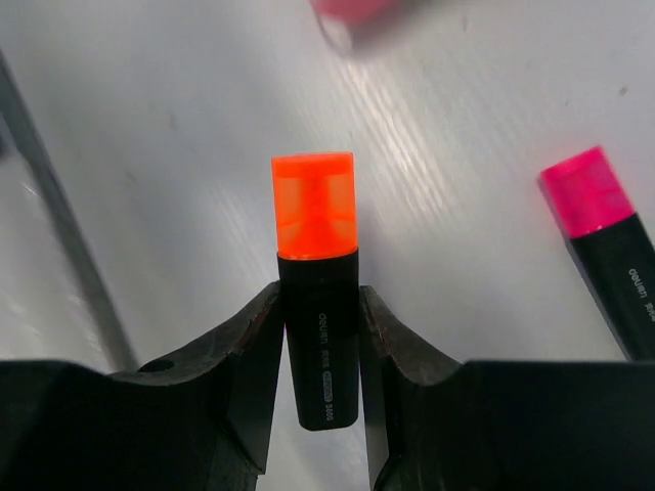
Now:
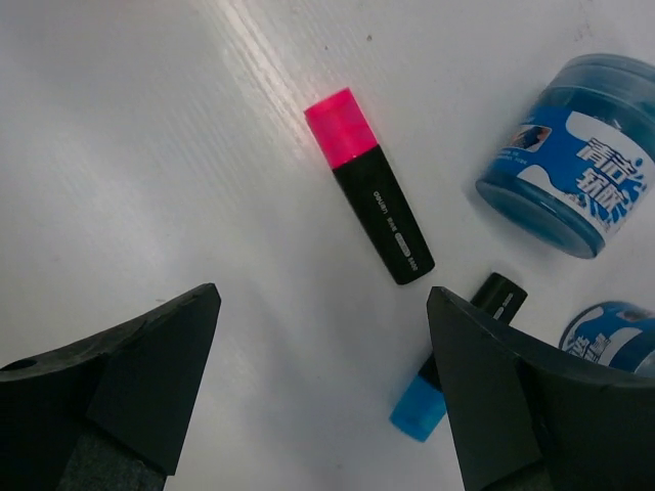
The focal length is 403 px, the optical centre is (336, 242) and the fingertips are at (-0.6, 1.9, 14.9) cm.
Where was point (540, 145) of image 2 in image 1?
out of view
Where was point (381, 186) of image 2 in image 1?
[638, 263]
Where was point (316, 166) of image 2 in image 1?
[544, 234]
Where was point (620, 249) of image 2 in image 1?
out of view
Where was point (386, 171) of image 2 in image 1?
[645, 246]
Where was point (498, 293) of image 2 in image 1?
out of view
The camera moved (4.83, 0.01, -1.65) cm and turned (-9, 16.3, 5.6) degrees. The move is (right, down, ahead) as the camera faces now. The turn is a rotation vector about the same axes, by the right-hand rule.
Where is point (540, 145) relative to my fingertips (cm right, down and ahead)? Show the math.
Match in image 1: out of view, so can't triangulate
Depth by eye ≈ 17.0 cm
Right of the camera = (x − centre x) × depth ÷ focal length = (540 − 336) × 17.0 ÷ 403 = 8.6 cm
Down from the camera = (y − centre y) × depth ÷ focal length = (145 − 242) × 17.0 ÷ 403 = -4.1 cm
From the fingertips = (right, down, depth) − fingertips = (8.6, -4.1, 17.0) − (-0.6, 1.9, 14.9) = (9.2, -6.0, 2.1) cm
Would closing now pinch that exact spot? no
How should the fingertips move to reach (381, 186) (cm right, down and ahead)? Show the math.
Match in image 1: (638, 263)
Lens distortion: small
Without the rotation = (638, 263) rotated by (9, -16.3, -5.6) degrees = (486, 180)
Disparity in x = 486 − 381 = 105 px
Pixels from centre = 486 − 336 = 150 px
Depth = (focal length × move right − pixels from centre × move ahead) ÷ disparity = (403 × 4.83 − 150 × (-1.65)) ÷ 105 = (1946.49 − (-247.5)) ÷ 105 = 2193.99 ÷ 105 = 20.9 cm
Right of the camera = (x − centre x) × depth ÷ focal length = (381 − 336) × 20.9 ÷ 403 = 2.3 cm
Down from the camera = (y − centre y) × depth ÷ focal length = (186 − 242) × 20.9 ÷ 403 = -2.9 cm
From the fingertips = (right, down, depth) − fingertips = (2.3, -2.9, 20.9) − (-0.6, 1.9, 14.9) = (2.9, -4.8, 6.0) cm
Would closing now pinch that exact spot? no
